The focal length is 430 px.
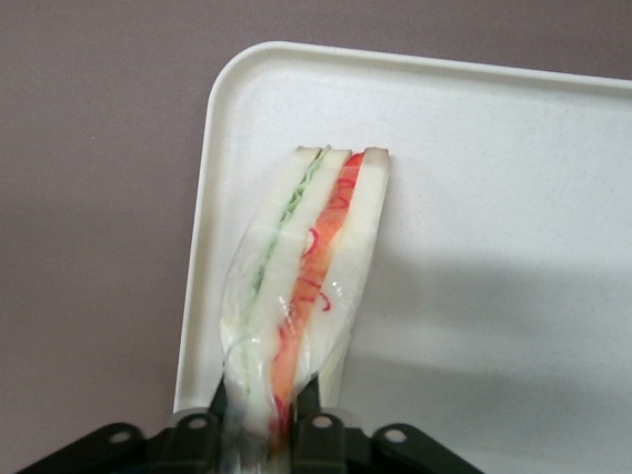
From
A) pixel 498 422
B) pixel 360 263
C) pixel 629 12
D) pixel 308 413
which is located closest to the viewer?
pixel 308 413

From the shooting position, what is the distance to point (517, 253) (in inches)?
8.16

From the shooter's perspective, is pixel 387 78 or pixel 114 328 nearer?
pixel 387 78

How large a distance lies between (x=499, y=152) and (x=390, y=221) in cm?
5.9

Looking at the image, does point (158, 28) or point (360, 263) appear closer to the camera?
point (360, 263)

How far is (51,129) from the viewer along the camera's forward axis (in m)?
0.242

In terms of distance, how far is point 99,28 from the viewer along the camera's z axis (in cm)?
23.1

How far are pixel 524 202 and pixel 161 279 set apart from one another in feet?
0.633

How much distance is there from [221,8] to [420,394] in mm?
222

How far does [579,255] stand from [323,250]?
128mm

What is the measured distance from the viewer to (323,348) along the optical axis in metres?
0.142

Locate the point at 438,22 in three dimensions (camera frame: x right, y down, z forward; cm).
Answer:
(5.7, -9.9, 20.4)

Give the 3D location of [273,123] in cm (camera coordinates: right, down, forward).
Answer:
(-2.1, -5.7, 21.9)

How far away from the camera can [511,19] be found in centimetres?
19.9

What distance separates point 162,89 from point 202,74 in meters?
0.024

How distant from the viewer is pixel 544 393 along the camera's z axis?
212 mm

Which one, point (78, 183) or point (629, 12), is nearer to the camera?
point (629, 12)

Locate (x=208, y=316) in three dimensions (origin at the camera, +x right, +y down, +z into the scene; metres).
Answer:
(-0.059, 0.044, 0.235)

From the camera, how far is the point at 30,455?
26.8 centimetres

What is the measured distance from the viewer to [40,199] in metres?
0.248

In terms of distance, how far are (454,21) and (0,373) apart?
1.083 ft

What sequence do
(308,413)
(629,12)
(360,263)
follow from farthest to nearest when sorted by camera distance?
(629,12) > (360,263) > (308,413)

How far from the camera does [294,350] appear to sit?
5.41 inches
